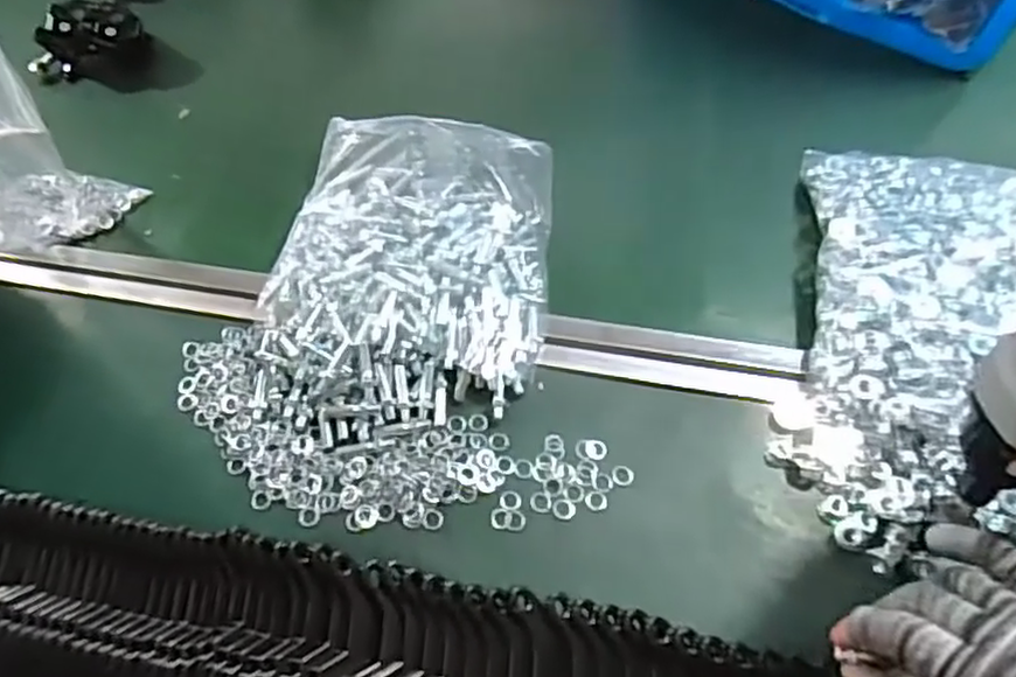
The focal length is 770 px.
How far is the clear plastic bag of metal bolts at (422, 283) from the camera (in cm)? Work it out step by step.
Opposite edges: (399, 116), (399, 435)
True size: about 22.5 cm
Apparent size = 435 - 116 = 319 px
Depth = focal length * true size / apparent size = 770 * 22.5 / 319 = 54.3 cm
